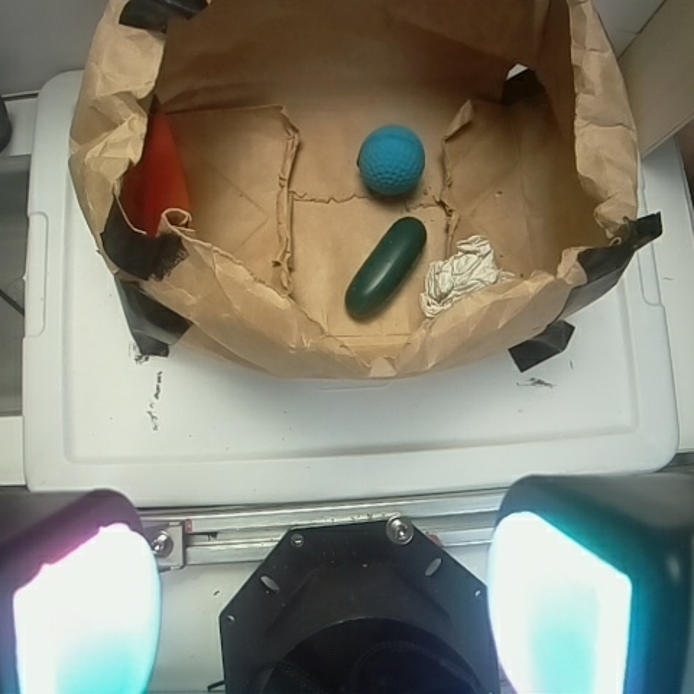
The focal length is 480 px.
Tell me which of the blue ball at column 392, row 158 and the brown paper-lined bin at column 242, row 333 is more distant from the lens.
blue ball
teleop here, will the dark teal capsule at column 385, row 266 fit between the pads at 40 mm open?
yep
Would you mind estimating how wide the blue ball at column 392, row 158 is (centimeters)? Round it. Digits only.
4
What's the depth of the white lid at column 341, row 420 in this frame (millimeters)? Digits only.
300
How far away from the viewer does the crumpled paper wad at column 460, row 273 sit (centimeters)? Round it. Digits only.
26
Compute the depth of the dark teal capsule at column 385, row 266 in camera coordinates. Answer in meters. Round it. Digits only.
0.29
